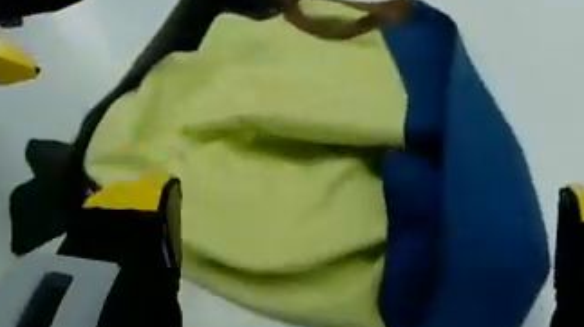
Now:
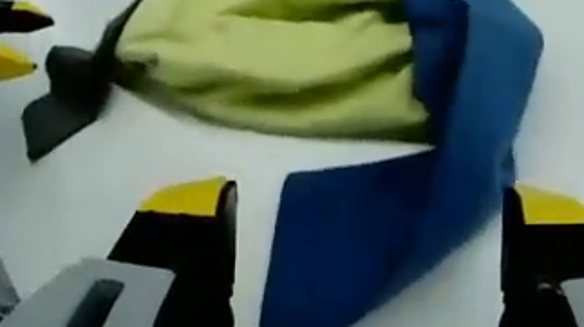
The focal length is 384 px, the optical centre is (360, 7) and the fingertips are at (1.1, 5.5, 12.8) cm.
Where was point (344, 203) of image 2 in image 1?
out of view
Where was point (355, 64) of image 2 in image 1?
[317, 254]
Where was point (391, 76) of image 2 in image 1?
[363, 266]
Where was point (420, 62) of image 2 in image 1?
[390, 266]
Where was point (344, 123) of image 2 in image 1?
[305, 317]
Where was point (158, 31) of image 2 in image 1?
[118, 154]
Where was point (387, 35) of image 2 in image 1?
[362, 209]
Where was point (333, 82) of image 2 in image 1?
[292, 272]
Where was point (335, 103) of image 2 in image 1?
[297, 291]
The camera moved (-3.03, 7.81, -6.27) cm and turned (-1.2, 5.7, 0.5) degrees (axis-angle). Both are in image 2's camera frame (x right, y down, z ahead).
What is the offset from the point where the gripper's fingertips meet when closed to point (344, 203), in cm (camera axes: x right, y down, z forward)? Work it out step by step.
Same point in image 1: out of view, so can't triangulate
Depth by eye ≈ 15.8 cm
Right of the camera ≈ -0.7 cm
Down from the camera ≈ 8.9 cm
From the fingertips = (right, down, depth) - fingertips = (-0.7, 8.9, 15.8) - (1.1, 5.5, 12.8) = (-1.8, 3.4, 3.0) cm
Between the fingers? no
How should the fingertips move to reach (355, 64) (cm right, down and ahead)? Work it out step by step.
Same point in image 1: (317, 254)
Lens distortion: too large to triangulate
Depth by eye ≈ 21.1 cm
Right of the camera = (x - centre x) · depth / focal length = (355 - 360) · 21.1 / 384 = -0.3 cm
Down from the camera = (y - centre y) · depth / focal length = (64 - 7) · 21.1 / 384 = 3.1 cm
From the fingertips = (right, down, depth) - fingertips = (-0.3, 3.1, 21.1) - (1.1, 5.5, 12.8) = (-1.4, -2.4, 8.3) cm
Between the fingers? no
